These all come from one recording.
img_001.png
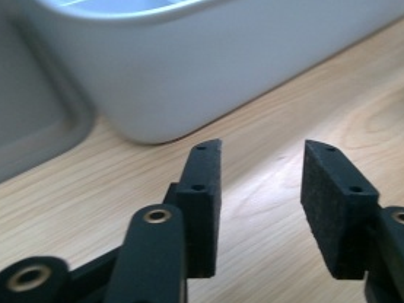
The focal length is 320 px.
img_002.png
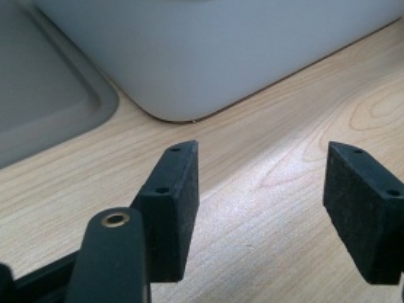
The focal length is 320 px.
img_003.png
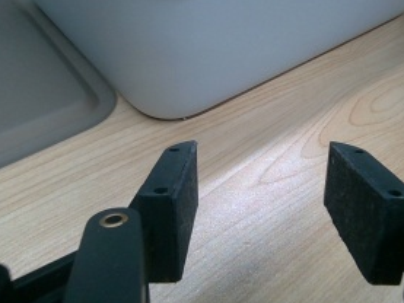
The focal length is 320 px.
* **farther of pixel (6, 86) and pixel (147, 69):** Pixel (6, 86)
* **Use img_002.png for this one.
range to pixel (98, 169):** 7 inches
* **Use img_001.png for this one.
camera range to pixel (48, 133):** 7 inches
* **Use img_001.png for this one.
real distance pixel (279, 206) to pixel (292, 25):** 4 inches
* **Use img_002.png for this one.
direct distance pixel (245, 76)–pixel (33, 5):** 8 inches
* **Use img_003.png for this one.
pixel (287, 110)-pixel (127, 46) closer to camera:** Pixel (127, 46)
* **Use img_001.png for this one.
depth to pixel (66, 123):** 8 inches
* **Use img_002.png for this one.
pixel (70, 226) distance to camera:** 6 inches
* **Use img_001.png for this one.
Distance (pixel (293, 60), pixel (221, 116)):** 2 inches
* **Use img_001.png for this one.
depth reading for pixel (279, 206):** 6 inches
